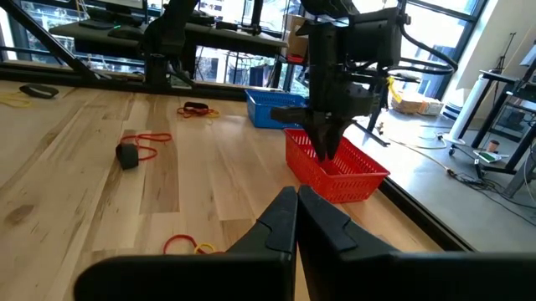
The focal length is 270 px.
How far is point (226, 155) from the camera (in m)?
0.462
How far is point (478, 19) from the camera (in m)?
4.330
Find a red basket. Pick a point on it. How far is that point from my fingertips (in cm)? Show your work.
Where the fingertips would meet: at (299, 198), depth ≈ 10.9 cm
Red basket: at (345, 179), depth ≈ 36.0 cm
Forward = object depth - fingertip depth = 36.0 - 10.9 = 25.1 cm
Right of the fingertips ≈ 8.5 cm
Down from the fingertips ≈ 1.8 cm
Total distance = √(forward² + right² + down²) = √(25.1² + 8.5² + 1.8²) = 26.6 cm
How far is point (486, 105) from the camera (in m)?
3.548
